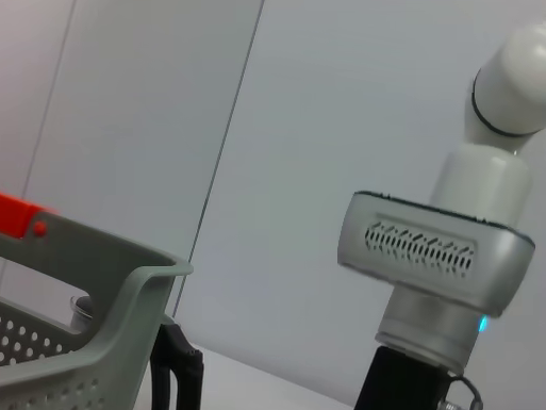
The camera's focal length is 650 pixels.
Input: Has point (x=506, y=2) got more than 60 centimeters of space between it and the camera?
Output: Yes.
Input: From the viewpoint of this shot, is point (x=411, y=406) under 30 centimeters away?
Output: No.
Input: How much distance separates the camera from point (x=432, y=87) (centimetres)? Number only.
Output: 85.4
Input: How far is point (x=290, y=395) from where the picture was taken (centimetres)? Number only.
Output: 82.5
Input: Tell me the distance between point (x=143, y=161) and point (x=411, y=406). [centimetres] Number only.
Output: 43.4
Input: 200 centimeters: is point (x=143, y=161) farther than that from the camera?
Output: No.
